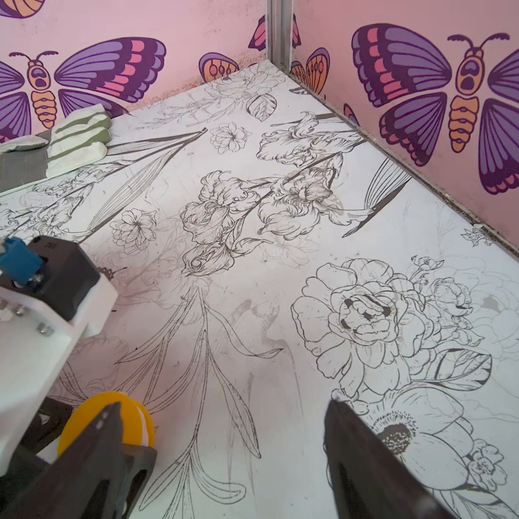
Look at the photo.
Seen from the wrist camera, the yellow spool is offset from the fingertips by 5.8 centimetres left.
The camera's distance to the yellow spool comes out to 19.3 centimetres.
